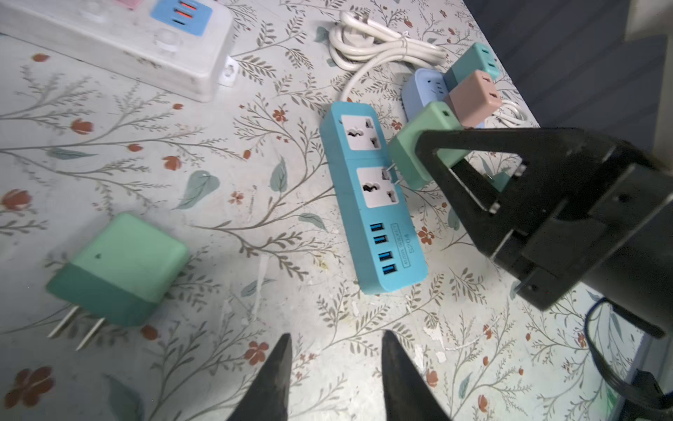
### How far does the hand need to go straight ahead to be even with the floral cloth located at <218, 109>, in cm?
~15.3cm

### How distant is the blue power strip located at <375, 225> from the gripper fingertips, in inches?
~4.2in

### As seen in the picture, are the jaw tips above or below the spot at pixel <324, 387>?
above

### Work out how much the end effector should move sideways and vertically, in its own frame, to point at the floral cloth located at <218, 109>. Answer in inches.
3.8in to the left and 2.7in up

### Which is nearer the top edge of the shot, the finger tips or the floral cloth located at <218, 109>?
the floral cloth located at <218, 109>

